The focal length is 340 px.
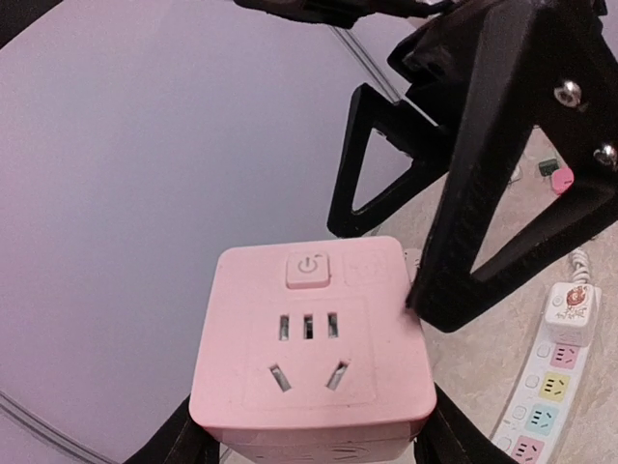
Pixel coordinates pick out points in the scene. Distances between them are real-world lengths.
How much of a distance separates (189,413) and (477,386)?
1.489 feet

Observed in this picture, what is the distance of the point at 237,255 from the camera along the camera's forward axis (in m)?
0.103

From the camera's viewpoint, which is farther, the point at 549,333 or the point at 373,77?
the point at 373,77

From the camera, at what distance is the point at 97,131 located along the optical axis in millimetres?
543

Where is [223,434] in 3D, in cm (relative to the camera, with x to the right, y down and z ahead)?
(-2.1, 4.9, 7.1)

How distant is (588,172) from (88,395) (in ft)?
2.459

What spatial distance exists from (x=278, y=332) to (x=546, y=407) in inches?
15.29

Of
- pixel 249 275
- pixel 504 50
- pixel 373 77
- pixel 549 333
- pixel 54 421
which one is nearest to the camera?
pixel 504 50

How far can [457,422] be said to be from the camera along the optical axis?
6.7cm

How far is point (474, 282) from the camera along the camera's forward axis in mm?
83

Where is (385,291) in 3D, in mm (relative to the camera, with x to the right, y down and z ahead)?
(20, 16, 90)

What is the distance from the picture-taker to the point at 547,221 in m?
0.080

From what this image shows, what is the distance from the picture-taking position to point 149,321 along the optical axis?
23.30 inches

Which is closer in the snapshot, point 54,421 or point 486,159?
point 486,159

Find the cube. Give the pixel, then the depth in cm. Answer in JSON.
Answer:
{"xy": [309, 338], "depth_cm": 8.2}

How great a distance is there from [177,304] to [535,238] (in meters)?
0.648

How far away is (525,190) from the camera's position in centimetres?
57.6

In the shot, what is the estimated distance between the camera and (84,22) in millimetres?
509
